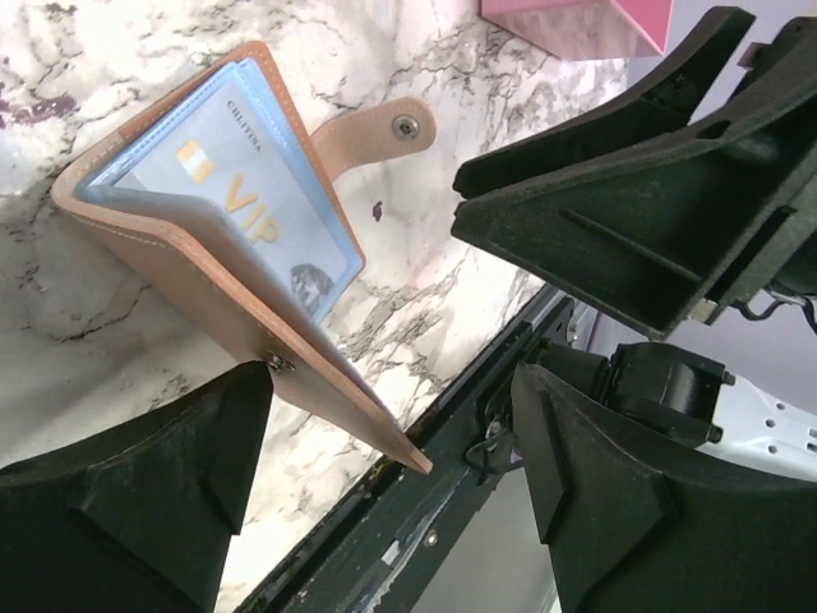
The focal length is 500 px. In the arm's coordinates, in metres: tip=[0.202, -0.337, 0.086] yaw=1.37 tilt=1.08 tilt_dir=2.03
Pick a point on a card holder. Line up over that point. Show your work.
Card holder: pixel (192, 262)
Going straight down, the gripper lands at: (234, 330)
Offset right in the picture ≈ -0.053 m
Offset up in the picture ≈ 0.042 m
Picture right, in the arm's axes = (cos(yaw), sin(yaw)) = (cos(1.37), sin(1.37)) = (0.199, 0.980)
Picture up, in the arm's axes = (-sin(yaw), cos(yaw)) = (-0.980, 0.199)
Move = offset right × picture right + offset up × picture up = -0.053 × (0.199, 0.980) + 0.042 × (-0.980, 0.199) = (-0.052, -0.044) m
Target = tip + move = (0.202, -0.337) + (-0.052, -0.044) = (0.150, -0.381) m
Distance to move = √((-0.052)² + (-0.044)²) = 0.068 m
Lined up already (within 0.02 m)? 0.068 ≥ 0.02, so no
